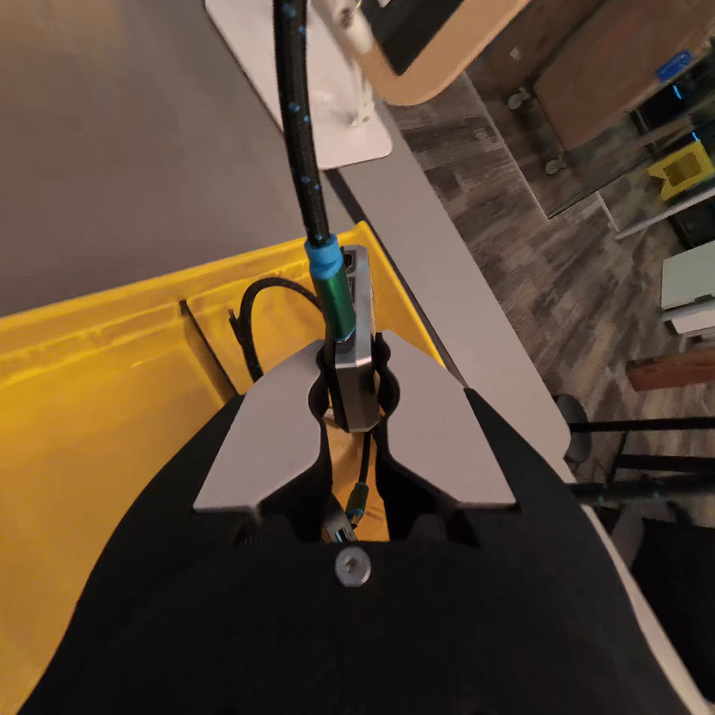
Input: Depth to the spot at x=512, y=62, please. Tell me briefly.
Output: Close to 2.31 m.
Input: Range to the spot at x=686, y=60? Answer in a sentence.
Output: It's roughly 1.71 m from the lens.
Input: Need to know the nearer one: the spot at x=662, y=466 or the spot at x=213, y=387. Answer in a sentence.
Output: It's the spot at x=213, y=387.
Input: I wonder if the spot at x=539, y=274 is further away from the camera than the spot at x=667, y=404.
Output: no
Input: i need the depth for the spot at x=569, y=312
Tell me briefly.
Output: About 2.12 m from the camera.
